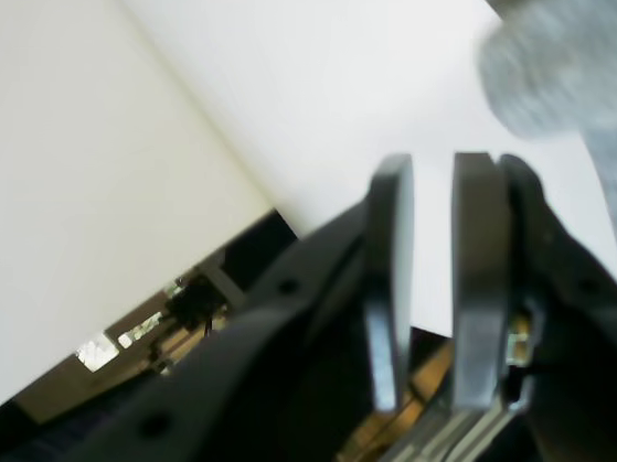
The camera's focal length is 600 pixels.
Next: the point at x=212, y=442 or the point at x=414, y=439, which is closer to the camera?
=> The point at x=212, y=442.
Where along the depth axis is the point at x=598, y=152, counting from the camera?
=> Roughly 7.1 inches.
What's the range from the camera to the point at x=359, y=234?
=> Roughly 3.9 inches.
